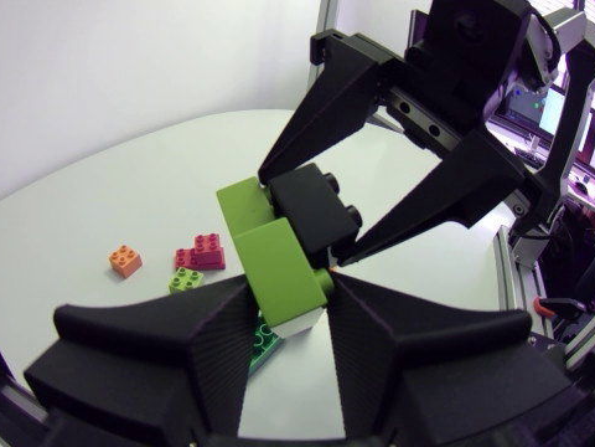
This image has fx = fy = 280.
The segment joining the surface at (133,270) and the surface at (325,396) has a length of 263 mm.
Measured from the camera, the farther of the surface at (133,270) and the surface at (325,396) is the surface at (133,270).
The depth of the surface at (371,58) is 114 mm.
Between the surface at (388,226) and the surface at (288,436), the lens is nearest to the surface at (388,226).
